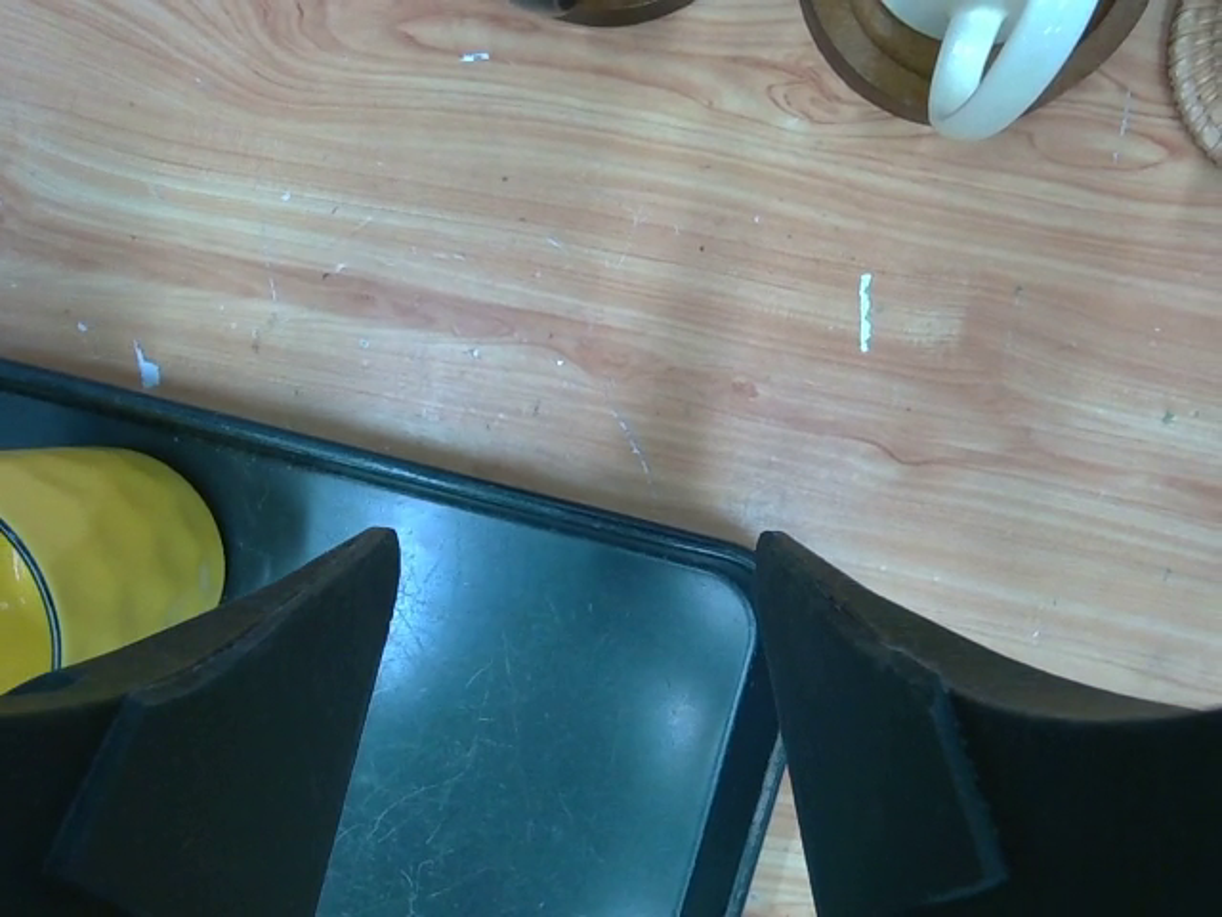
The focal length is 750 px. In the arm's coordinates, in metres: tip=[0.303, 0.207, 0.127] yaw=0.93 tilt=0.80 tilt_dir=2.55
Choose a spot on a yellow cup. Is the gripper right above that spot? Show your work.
Yellow cup: at (111, 554)
Going straight down, the gripper lands at: (603, 486)
Error right in the picture ≈ -0.131 m
Error up in the picture ≈ -0.013 m
Picture right, in the arm's axes = (cos(yaw), sin(yaw)) = (cos(0.93), sin(0.93)) = (0.598, 0.802)
Picture up, in the arm's axes = (-sin(yaw), cos(yaw)) = (-0.802, 0.598)
Move = error right × picture right + error up × picture up = -0.131 × (0.598, 0.802) + (-0.013) × (-0.802, 0.598) = (-0.068, -0.113) m
Target = tip + move = (0.303, 0.207) + (-0.068, -0.113) = (0.235, 0.094) m
Length of the move = √((-0.068)² + (-0.113)²) = 0.132 m
Lined up (within 0.02 m)? 0.132 ≥ 0.02, so no
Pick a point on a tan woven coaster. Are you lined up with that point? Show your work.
Tan woven coaster: at (1194, 52)
Going straight down, the gripper lands at: (603, 486)
Error right in the picture ≈ 0.184 m
Error up in the picture ≈ 0.138 m
Picture right, in the arm's axes = (cos(yaw), sin(yaw)) = (cos(0.93), sin(0.93)) = (0.598, 0.802)
Picture up, in the arm's axes = (-sin(yaw), cos(yaw)) = (-0.802, 0.598)
Move = error right × picture right + error up × picture up = 0.184 × (0.598, 0.802) + 0.138 × (-0.802, 0.598) = (-0.001, 0.230) m
Target = tip + move = (0.303, 0.207) + (-0.001, 0.230) = (0.302, 0.437) m
Length of the move = √((-0.001)² + 0.230²) = 0.230 m
Lined up (within 0.02 m)? 0.230 ≥ 0.02, so no
